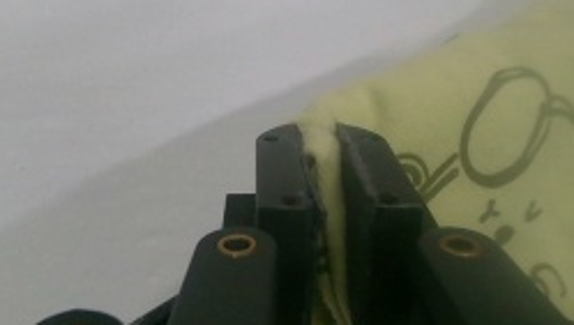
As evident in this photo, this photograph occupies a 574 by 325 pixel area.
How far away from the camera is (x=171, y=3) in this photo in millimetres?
158

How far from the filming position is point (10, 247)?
110mm

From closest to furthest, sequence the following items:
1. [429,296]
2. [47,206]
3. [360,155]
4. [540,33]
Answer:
[429,296], [360,155], [47,206], [540,33]

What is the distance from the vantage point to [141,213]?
0.403 feet

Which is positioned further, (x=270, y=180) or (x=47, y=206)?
(x=47, y=206)

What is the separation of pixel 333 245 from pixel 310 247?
16 millimetres

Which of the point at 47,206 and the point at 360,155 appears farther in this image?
the point at 47,206

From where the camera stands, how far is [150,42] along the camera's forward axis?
148 millimetres

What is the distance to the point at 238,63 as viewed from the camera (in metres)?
0.154

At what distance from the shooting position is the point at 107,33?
146 millimetres

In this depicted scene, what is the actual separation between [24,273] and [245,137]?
0.066 metres

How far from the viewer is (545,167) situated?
150 mm

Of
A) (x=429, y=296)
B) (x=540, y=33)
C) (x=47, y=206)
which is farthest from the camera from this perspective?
(x=540, y=33)

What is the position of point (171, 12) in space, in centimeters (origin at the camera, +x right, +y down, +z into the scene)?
(-3.7, -4.7, 15.6)

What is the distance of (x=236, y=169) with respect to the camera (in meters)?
0.136

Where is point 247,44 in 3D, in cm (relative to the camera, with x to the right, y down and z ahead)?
(-1.3, -3.7, 15.8)

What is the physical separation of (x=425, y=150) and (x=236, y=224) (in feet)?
0.224

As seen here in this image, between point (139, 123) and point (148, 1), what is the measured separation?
0.046m

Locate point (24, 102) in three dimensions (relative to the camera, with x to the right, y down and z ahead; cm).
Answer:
(-6.9, -1.6, 12.8)

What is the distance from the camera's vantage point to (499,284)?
68 mm

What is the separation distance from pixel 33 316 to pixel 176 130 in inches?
2.28

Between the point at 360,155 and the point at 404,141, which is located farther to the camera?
the point at 404,141

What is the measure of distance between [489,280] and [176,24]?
4.78 inches
